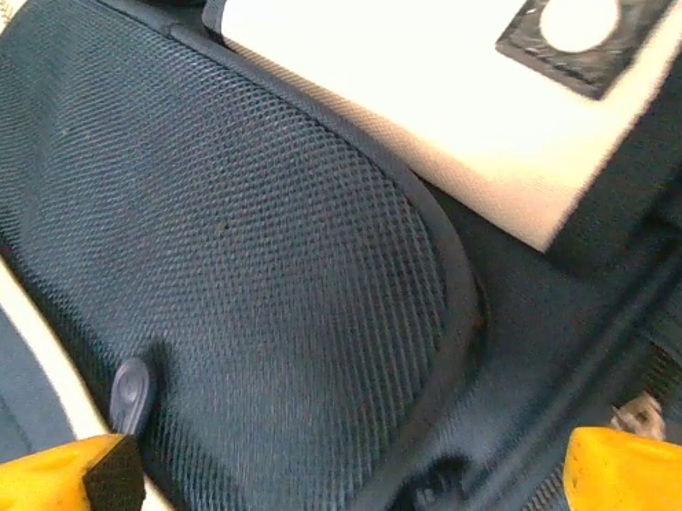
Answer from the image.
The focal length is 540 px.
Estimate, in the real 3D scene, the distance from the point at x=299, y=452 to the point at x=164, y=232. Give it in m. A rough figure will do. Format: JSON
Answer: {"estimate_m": 0.07}
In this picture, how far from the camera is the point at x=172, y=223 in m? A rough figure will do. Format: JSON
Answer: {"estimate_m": 0.15}
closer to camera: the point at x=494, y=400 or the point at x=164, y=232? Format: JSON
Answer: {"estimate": "point at x=494, y=400"}
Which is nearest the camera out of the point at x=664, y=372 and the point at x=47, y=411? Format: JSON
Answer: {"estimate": "point at x=664, y=372"}
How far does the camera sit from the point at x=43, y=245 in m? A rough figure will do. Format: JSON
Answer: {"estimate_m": 0.18}
